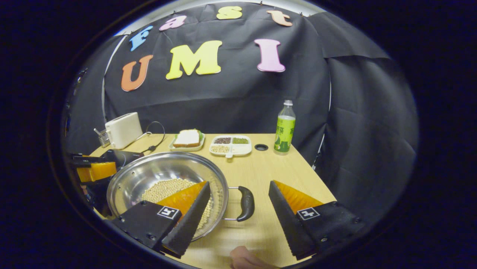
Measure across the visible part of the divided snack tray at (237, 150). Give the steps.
Physical span ≈ 16.3 cm
Edge pixels: (209, 146), (251, 146)
Span in pixels = 251 - 209 = 42 px
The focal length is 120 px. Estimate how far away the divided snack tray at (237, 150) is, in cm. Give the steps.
Depth = focal length * physical span / span in pixels = 120 * 16.3 / 42 = 46.6 cm
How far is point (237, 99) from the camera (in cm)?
65.3
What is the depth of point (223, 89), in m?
0.625
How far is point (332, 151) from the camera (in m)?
0.641
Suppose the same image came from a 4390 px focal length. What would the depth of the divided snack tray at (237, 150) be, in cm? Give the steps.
Depth = focal length * physical span / span in pixels = 4390 * 16.3 / 42 = 1703.7 cm
